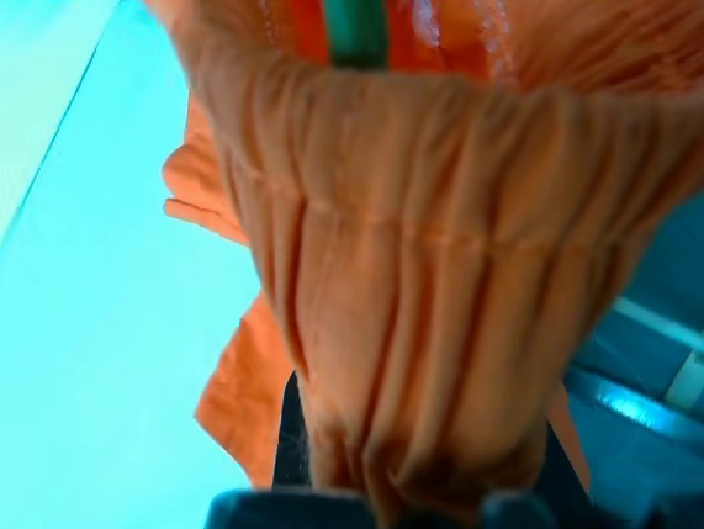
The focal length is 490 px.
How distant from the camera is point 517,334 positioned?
7.6cm

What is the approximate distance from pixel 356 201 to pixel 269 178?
0.01m

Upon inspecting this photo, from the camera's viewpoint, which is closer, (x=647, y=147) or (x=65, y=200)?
(x=647, y=147)

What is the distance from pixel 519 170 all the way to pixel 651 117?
0.069 ft

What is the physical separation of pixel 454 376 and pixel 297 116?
4.8 cm

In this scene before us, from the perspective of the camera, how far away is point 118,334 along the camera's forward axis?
39.0 cm

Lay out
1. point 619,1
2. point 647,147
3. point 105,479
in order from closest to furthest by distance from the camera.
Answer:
point 647,147 → point 619,1 → point 105,479

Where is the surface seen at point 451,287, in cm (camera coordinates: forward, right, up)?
(7.5, 1.5, -0.4)

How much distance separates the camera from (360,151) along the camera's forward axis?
0.07m

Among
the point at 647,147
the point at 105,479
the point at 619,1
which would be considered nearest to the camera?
the point at 647,147

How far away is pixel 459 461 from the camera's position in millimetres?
80

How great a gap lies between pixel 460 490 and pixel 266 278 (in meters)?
0.05

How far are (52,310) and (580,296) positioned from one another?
46.2 cm

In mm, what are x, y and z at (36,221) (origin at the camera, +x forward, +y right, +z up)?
(465, -303, 42)

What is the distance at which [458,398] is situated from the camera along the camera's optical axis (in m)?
0.08

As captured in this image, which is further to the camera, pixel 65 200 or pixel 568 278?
pixel 65 200

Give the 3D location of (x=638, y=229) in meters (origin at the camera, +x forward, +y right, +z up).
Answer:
(0.075, 0.044, 0.005)

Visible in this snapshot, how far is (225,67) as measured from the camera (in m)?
0.08

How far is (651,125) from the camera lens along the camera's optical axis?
70 millimetres

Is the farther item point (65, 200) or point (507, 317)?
point (65, 200)

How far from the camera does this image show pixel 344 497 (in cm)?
5.6

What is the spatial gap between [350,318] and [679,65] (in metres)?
0.07

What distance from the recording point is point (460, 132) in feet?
0.23
